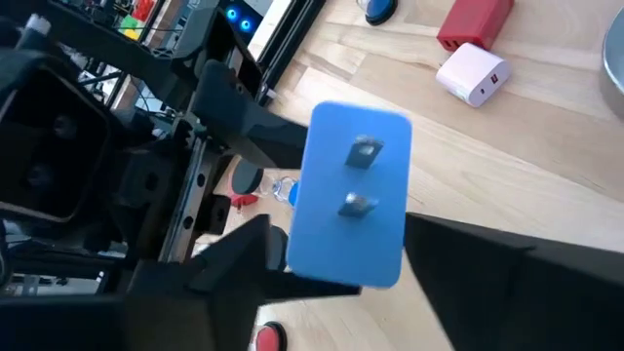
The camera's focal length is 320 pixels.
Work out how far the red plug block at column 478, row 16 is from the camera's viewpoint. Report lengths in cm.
28.5
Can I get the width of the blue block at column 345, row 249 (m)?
0.028
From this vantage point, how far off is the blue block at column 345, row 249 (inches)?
3.1
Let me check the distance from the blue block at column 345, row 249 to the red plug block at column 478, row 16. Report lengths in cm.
30.0
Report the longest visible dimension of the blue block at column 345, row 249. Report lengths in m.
0.046
